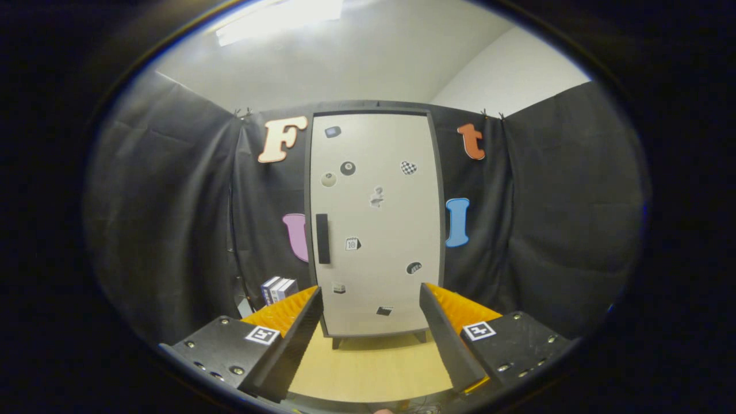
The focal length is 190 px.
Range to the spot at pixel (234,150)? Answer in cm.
Roughly 75.8 cm.

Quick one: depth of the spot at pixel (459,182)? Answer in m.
Somewhere near 0.810 m.

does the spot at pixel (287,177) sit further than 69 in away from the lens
no

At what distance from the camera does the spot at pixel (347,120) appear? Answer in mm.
The camera is 386 mm from the spot at pixel (347,120).

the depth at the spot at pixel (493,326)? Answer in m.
It's about 0.064 m away.

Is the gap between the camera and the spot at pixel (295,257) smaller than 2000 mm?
yes

